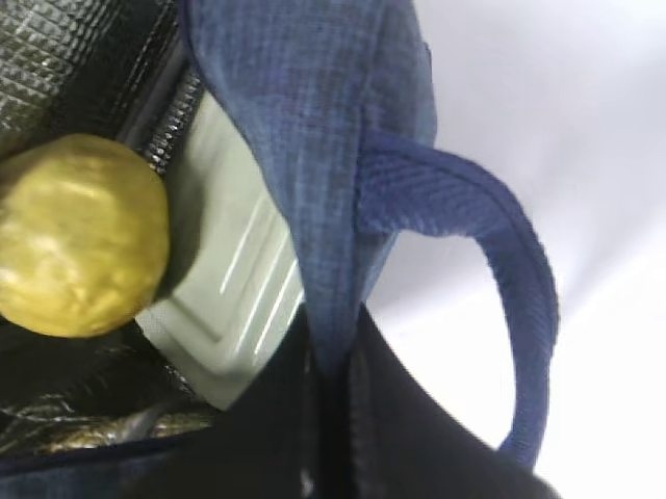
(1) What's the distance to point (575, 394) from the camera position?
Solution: Estimated at 252 mm.
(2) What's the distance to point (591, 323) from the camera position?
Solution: Estimated at 251 mm.
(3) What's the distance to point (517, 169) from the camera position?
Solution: Estimated at 264 mm.
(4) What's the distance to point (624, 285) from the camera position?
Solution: Estimated at 247 mm.
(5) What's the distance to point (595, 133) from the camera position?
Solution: Estimated at 254 mm.
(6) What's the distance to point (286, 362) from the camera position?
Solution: Estimated at 89 mm.
